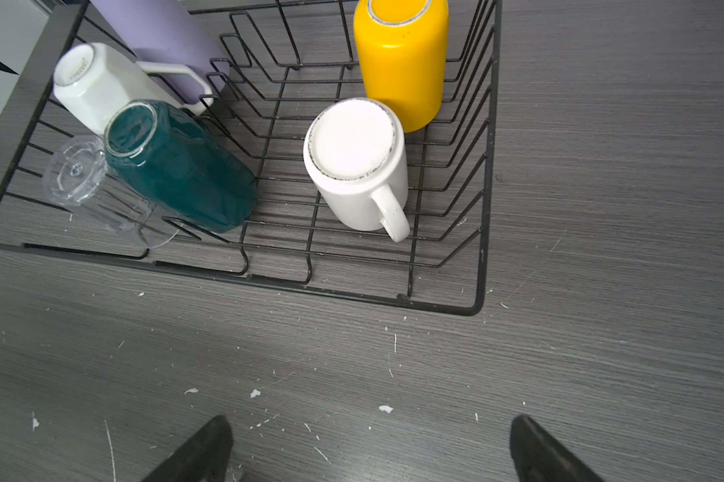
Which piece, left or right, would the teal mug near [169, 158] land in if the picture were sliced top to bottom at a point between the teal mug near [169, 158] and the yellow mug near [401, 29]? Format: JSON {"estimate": "left"}
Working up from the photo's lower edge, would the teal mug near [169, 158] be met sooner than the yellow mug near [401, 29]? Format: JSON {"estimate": "yes"}
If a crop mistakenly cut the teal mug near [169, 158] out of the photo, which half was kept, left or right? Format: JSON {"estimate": "right"}
